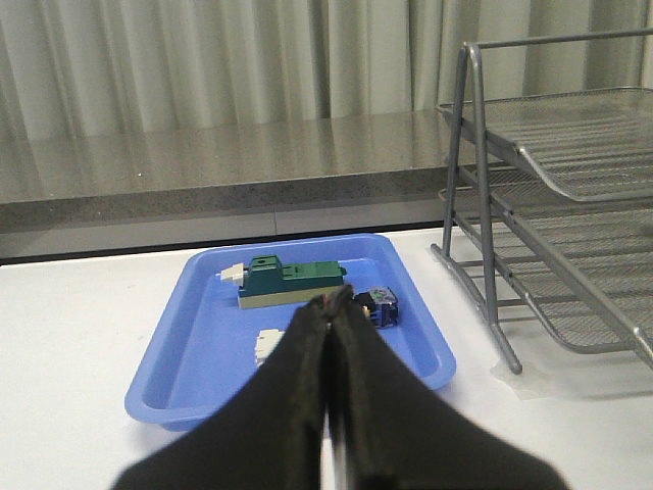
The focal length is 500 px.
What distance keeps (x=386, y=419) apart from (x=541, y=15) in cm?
141.1

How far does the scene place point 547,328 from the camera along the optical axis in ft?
1.287

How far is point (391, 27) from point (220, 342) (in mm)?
959

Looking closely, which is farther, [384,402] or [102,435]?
[102,435]

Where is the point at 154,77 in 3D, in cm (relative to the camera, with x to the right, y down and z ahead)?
(-42.7, -35.9, 124.4)

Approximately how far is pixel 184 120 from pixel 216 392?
995mm

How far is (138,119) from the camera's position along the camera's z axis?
1.272m

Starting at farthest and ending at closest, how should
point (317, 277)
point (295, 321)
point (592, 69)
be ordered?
1. point (592, 69)
2. point (317, 277)
3. point (295, 321)

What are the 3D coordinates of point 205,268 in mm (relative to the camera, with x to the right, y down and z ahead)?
(-154, 59, 634)

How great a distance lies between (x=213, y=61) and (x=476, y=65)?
3.015ft

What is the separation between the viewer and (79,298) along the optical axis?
62.1cm

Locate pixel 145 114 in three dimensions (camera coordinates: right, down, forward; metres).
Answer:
(-0.453, -0.268, 1.253)

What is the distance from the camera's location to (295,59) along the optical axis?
1239mm

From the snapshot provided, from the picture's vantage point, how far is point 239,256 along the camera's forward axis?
0.651 m

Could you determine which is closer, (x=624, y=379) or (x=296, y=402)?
(x=296, y=402)

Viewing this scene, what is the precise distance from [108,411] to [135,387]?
45 mm

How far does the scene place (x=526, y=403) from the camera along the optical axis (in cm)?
39.4

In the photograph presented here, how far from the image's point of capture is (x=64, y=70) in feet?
3.999

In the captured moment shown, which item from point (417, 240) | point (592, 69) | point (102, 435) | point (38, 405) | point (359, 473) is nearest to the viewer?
point (359, 473)

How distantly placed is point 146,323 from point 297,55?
86.4cm

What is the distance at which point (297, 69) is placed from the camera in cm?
124.5

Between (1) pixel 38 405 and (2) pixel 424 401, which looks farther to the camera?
(1) pixel 38 405

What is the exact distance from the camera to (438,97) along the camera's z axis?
1.278 meters
